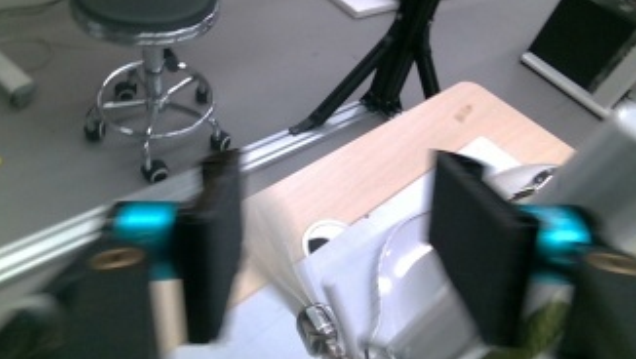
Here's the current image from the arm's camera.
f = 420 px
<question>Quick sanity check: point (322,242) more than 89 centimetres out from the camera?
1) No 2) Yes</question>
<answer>1</answer>
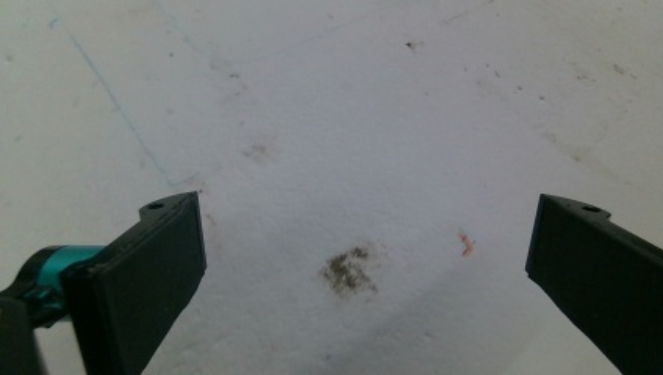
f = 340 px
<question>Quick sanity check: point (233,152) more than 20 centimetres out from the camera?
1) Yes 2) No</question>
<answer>2</answer>
